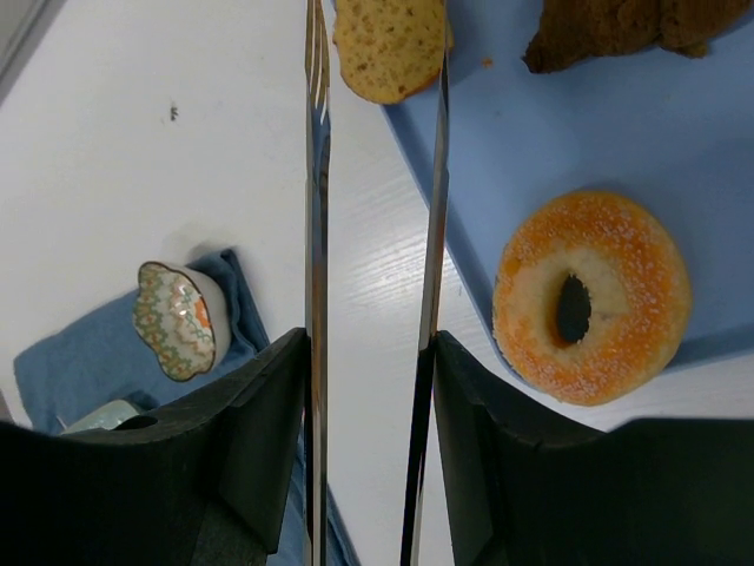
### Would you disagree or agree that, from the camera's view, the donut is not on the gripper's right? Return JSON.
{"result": "disagree"}

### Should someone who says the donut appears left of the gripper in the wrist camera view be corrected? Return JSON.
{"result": "yes"}

